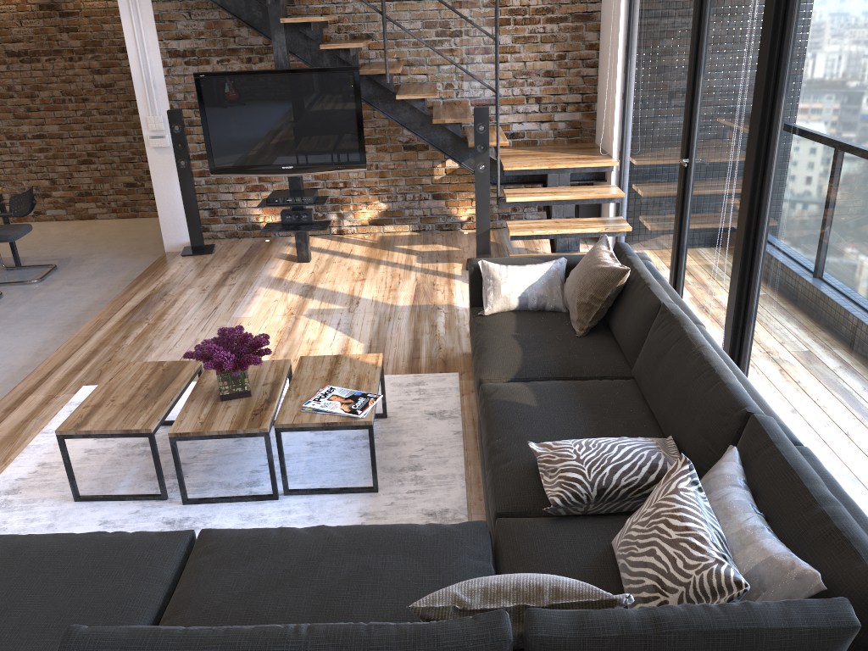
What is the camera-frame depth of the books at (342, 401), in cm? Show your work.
Edge pixels: (302, 410), (382, 395)
Actual span across the line of sight ≈ 34.3 cm
Span in the image = √((382 - 302)² + (410 - 395)²) = 81 px
Focal length ≈ 750 px
Distance from the camera = focal length × actual span / span in the image = 750 × 34.3 / 81 = 317.6 cm
